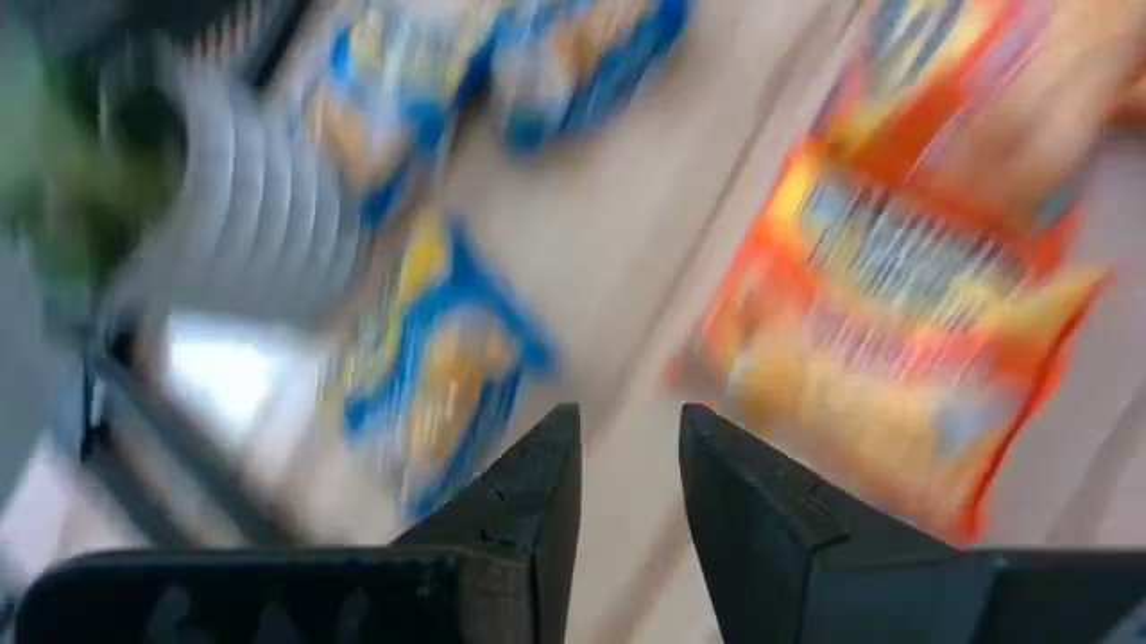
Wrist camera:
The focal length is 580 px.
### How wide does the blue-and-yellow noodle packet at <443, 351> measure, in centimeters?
9.6 cm

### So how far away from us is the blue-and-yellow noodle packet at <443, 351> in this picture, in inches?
11.7 in

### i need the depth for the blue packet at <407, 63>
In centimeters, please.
34.4 cm

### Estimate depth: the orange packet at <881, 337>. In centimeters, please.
23.7 cm

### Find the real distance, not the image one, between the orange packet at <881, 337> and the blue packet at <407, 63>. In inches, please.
11.7 in

